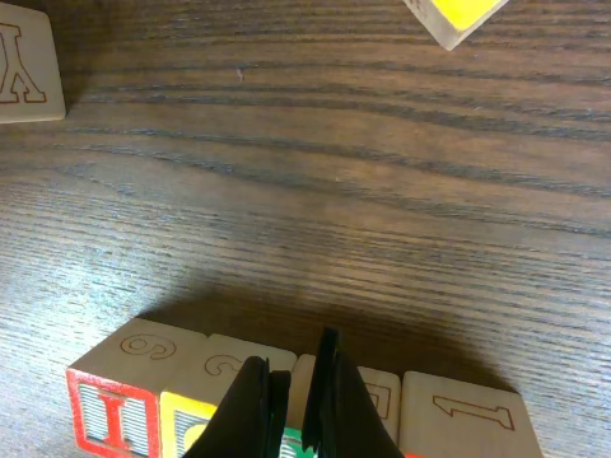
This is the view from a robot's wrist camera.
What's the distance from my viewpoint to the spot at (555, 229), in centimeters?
Approximately 9.9 centimeters.
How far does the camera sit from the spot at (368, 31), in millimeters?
Maybe 96 millimeters.
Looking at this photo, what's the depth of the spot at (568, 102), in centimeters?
I'd estimate 9.1 centimeters.
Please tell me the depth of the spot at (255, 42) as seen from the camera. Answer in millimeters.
Maybe 103 millimeters.
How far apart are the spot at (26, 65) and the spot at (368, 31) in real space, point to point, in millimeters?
Looks like 92 millimeters.
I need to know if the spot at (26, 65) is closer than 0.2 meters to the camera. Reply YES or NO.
YES
